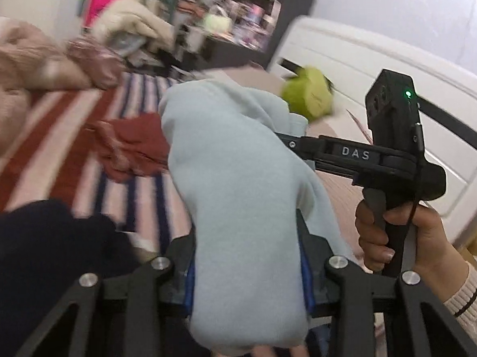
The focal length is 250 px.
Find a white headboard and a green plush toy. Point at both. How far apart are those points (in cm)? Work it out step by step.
White headboard: at (432, 105), depth ≈ 74.7 cm
Green plush toy: at (309, 96), depth ≈ 97.3 cm
Difference across the image ≈ 45.9 cm
Depth difference = 97.3 − 74.7 = 22.6 cm
Straight-line distance = √(difference across the image² + depth difference²) = √(45.9² + 22.6²) = 51.2 cm
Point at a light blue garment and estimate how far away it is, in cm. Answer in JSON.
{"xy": [238, 202], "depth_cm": 10.6}
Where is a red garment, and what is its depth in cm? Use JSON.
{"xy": [132, 141], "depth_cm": 58.9}
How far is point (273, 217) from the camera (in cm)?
10.1
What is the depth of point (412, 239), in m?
0.181
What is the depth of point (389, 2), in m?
1.013
